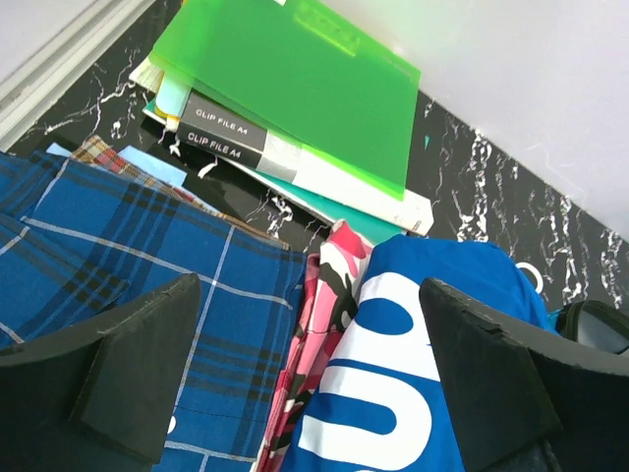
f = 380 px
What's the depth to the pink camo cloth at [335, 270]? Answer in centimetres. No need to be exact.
About 31 centimeters from the camera.
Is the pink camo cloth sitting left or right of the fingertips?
Right, as far as I can tell.
